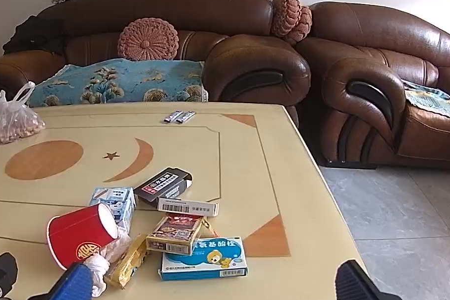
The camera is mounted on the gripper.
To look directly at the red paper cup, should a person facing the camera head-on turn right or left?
right
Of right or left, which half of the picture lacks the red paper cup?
right
